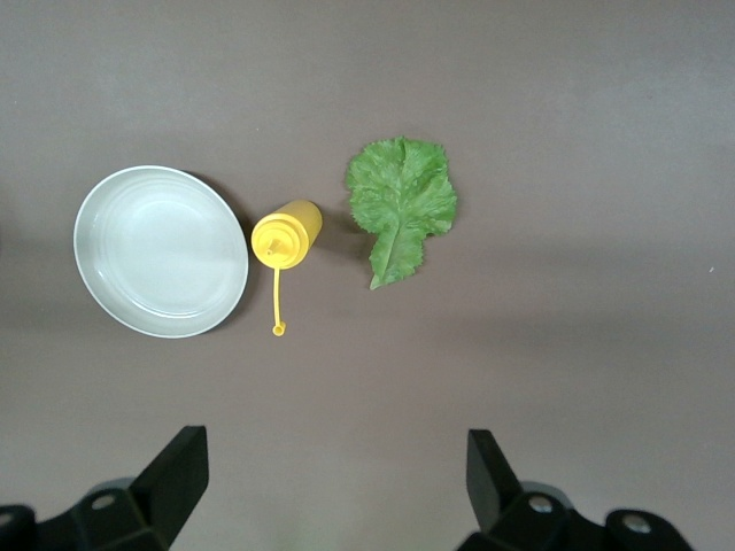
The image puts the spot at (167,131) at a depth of 48.4 centimeters.
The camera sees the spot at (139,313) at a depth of 52.7 centimeters.
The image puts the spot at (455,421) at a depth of 56.9 centimeters.
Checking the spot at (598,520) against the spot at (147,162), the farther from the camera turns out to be the spot at (598,520).
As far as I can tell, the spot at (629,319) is 52.2 centimeters from the camera.
